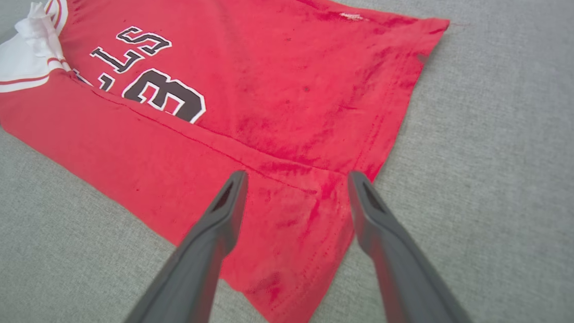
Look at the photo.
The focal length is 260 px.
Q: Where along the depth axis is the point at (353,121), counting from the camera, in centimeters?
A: It's roughly 17.9 centimeters from the lens.
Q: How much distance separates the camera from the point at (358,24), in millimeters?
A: 217 millimeters or so.
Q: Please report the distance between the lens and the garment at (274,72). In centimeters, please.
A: About 20.8 centimeters from the camera.
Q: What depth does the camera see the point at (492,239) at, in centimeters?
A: The point at (492,239) sits about 13.9 centimeters away.
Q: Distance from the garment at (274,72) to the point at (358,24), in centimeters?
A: 8.5 centimeters or so.
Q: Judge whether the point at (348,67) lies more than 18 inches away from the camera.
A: no
